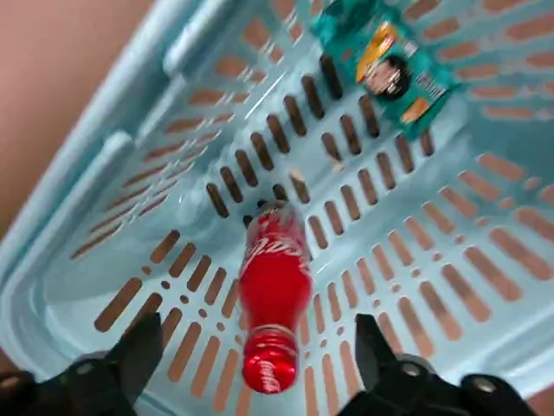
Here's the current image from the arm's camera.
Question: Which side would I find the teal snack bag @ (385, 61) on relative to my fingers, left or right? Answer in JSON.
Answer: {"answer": "right"}

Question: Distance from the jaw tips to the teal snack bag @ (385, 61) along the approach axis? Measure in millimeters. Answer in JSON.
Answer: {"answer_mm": 112}

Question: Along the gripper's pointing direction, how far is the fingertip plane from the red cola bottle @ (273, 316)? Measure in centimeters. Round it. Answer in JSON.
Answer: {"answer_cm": 2}

